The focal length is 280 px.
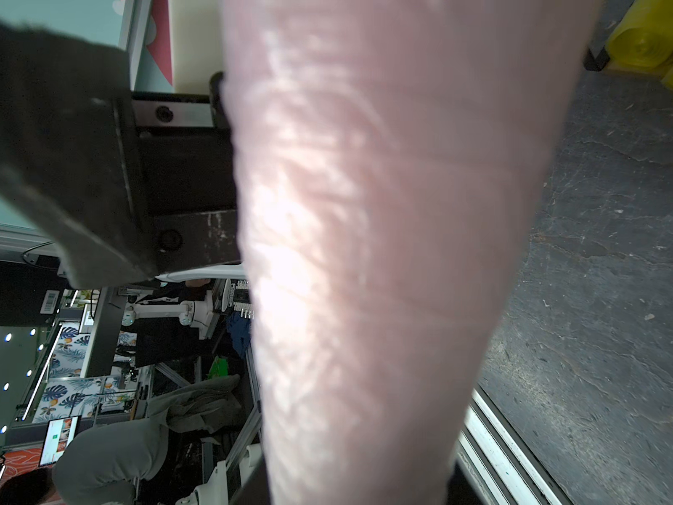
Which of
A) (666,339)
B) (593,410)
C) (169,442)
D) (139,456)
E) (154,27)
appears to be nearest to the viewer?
(666,339)

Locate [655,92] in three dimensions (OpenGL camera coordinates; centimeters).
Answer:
(29.4, 13.7, -23.7)

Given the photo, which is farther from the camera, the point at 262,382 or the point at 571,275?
the point at 571,275

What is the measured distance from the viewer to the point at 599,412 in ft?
0.787

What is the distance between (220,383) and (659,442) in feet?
9.168

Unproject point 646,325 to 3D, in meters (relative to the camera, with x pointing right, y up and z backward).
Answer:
(0.262, -0.057, -0.223)

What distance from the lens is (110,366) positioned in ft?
2.776

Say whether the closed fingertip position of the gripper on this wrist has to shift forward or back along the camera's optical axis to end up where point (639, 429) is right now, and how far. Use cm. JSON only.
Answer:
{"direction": "forward", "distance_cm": 12.3}

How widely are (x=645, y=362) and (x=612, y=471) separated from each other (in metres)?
0.090

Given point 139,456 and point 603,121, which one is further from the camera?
point 139,456

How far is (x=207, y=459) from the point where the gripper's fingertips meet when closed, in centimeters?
4.6

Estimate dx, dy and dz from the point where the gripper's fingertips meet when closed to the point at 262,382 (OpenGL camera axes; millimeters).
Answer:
(-26, 16, 18)

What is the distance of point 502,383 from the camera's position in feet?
1.011

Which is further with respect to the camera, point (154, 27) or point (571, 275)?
point (154, 27)

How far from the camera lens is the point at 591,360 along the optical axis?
249 mm

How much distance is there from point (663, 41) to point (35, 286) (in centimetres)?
105.2

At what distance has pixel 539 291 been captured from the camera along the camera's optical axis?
0.292 meters

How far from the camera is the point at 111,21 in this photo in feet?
1.495

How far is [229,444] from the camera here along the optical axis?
2264 millimetres

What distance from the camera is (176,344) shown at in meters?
1.524

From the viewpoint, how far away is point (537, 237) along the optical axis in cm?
30.0

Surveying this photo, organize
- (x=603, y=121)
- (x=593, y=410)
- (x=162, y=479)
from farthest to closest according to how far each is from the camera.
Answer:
(x=603, y=121) > (x=593, y=410) > (x=162, y=479)

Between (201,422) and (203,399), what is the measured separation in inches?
105.11

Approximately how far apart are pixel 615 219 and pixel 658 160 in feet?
0.182

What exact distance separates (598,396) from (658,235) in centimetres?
14.1

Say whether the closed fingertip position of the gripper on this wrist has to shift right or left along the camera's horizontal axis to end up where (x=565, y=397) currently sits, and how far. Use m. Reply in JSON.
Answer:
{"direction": "right", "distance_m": 0.214}

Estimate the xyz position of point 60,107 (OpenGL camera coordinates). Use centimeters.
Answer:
(-6.5, 3.2, -7.0)
